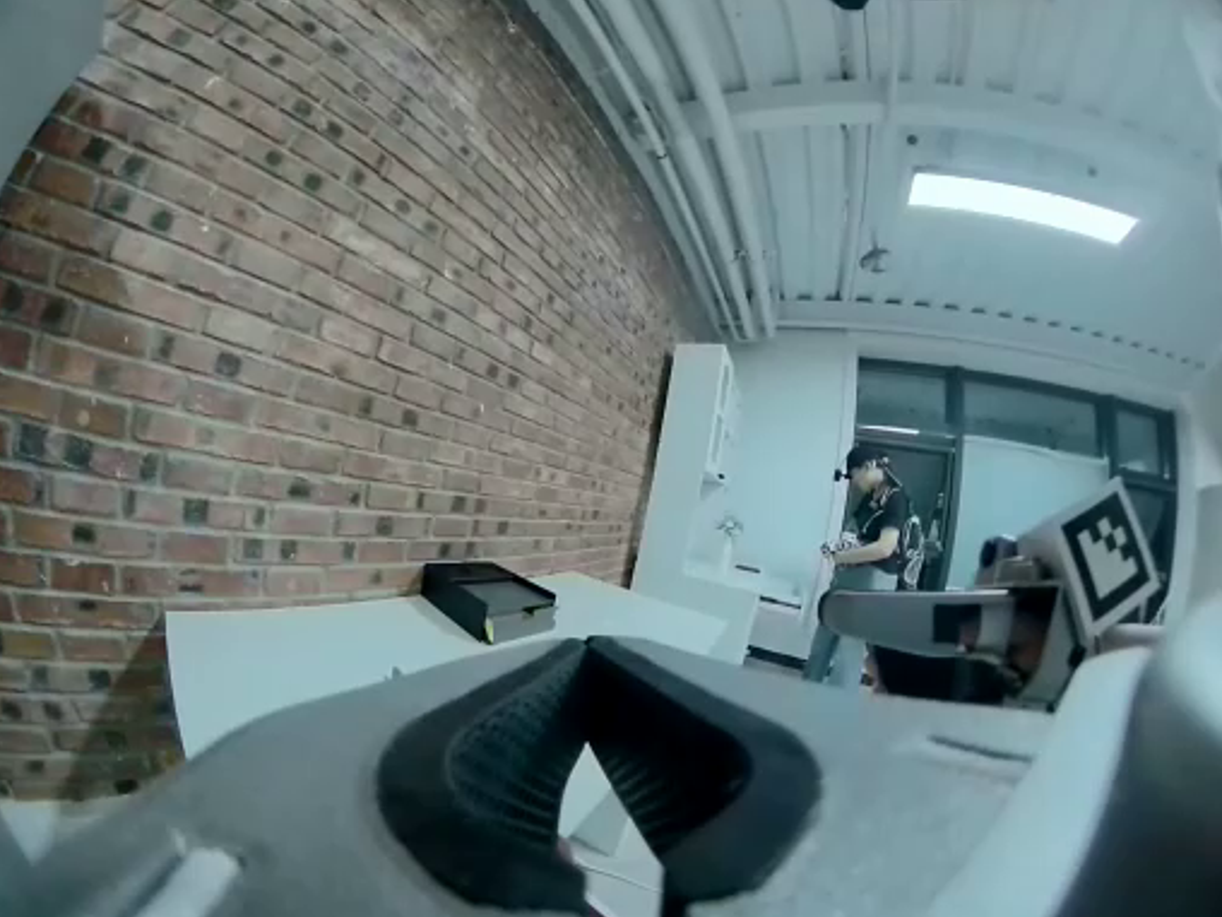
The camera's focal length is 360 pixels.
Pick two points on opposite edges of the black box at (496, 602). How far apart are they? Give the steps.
Physical span: about 27.5 cm
Opposite edges: (431, 602), (554, 602)
Apparent span = 554 - 431 = 123 px
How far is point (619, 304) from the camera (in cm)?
140.5
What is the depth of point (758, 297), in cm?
218.5
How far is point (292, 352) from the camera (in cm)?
51.0
